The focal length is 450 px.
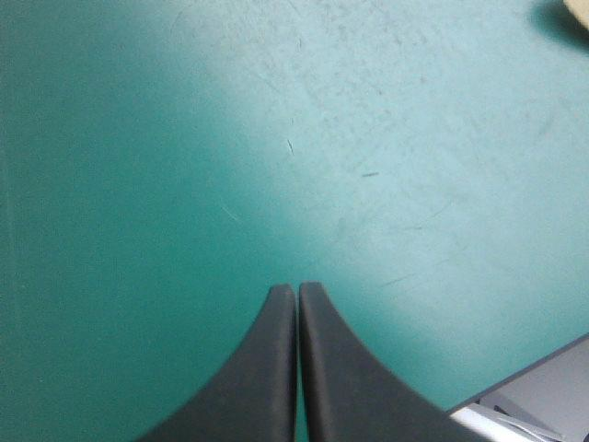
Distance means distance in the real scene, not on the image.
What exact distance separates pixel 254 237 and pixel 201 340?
66 millimetres

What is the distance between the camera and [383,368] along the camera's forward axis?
0.078 m

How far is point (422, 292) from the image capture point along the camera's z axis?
24.8 cm

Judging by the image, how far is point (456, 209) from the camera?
253 mm

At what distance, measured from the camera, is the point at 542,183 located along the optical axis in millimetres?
249

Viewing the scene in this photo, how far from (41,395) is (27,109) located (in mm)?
184

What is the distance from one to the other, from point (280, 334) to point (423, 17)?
0.248 metres

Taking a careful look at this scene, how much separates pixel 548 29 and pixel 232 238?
220 millimetres

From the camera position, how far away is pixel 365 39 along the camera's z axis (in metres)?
0.282

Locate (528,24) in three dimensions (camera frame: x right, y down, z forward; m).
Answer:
(0.138, -0.101, 0.267)

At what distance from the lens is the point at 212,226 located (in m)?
0.274

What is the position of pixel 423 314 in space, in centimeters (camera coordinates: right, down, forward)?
(7.1, 6.2, 24.6)

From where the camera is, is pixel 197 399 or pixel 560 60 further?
pixel 560 60

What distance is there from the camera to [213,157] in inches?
11.11

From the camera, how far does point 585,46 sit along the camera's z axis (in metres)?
0.260

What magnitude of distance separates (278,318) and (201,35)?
249mm

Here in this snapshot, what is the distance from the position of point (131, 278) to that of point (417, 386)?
174mm

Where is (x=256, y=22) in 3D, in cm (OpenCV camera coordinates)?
(-2.2, -11.4, 29.5)

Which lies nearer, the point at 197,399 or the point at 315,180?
the point at 197,399

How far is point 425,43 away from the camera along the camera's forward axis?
0.903 ft

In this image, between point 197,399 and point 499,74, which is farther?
point 499,74
